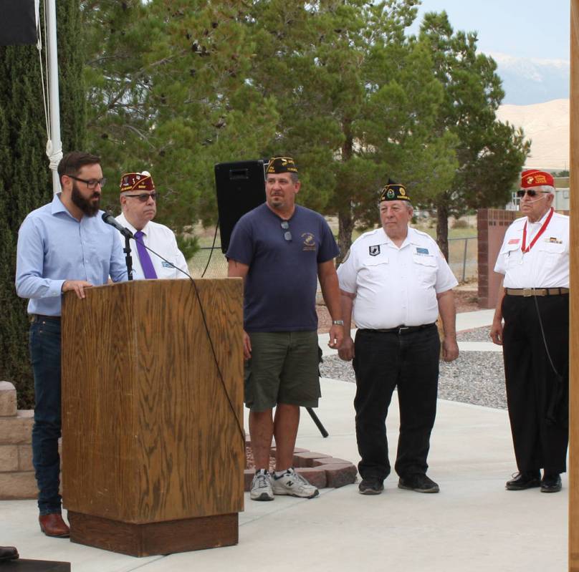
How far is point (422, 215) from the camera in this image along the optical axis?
59522mm

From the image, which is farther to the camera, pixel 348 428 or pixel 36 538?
pixel 348 428

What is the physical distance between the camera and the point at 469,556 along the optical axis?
8.31 meters

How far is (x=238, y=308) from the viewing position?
8.75 m

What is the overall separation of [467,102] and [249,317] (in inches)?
1577

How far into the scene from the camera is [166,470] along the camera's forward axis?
8.30m

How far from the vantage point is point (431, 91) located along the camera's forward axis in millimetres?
43051

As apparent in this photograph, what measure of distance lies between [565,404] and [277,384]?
5.78 feet

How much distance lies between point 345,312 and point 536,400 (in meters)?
1.32

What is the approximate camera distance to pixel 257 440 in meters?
10.8

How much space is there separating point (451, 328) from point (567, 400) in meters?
0.91

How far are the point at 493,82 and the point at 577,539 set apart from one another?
46.8 metres

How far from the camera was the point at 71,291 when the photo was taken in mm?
8680

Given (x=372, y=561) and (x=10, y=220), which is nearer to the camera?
(x=372, y=561)

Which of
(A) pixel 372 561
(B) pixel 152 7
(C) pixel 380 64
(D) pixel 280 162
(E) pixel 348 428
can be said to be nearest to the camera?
(A) pixel 372 561

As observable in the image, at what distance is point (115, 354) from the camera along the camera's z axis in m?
8.32

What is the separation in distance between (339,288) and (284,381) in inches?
29.6

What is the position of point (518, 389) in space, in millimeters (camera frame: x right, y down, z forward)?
(1434, 646, 11154)

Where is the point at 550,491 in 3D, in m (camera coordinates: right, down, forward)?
(1.58, 1.24, 10.76)

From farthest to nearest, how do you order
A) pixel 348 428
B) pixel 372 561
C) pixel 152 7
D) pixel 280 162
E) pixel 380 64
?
pixel 380 64, pixel 152 7, pixel 348 428, pixel 280 162, pixel 372 561

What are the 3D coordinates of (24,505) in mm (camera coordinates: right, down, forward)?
(-1529, 1267, 10257)

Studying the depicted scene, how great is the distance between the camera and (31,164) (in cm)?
1156

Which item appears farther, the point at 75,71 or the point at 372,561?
the point at 75,71
